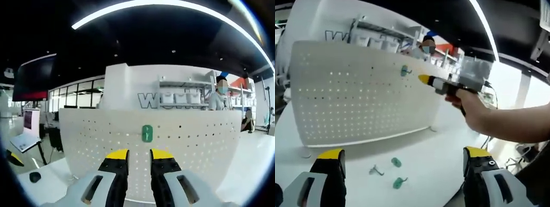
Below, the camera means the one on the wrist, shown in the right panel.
quick q: the spot at (x=451, y=96) farther from cam than the spot at (x=346, y=33)? (yes/no)
No
Estimate how far from the lens the white perforated metal mounting plate at (x=364, y=95) is.
35 cm
Which lies at a shorter distance from the camera: the spot at (x=332, y=59) or the spot at (x=393, y=26)?
The spot at (x=332, y=59)
What's the distance from my viewpoint to the spot at (x=393, y=187)?
27 cm
is the spot at (x=487, y=51) closer than 600 cm to the camera
(yes/no)
Yes
Estimate depth: the spot at (x=407, y=103).
49 cm
